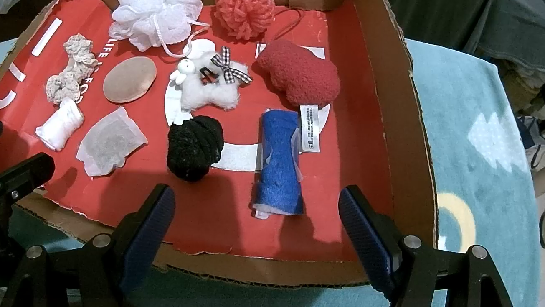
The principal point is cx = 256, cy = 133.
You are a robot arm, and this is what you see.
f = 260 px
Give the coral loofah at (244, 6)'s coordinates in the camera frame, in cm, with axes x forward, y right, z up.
(20.5, -0.9, 9.6)
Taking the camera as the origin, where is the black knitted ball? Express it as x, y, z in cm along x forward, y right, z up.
(15.5, -3.7, -1.4)
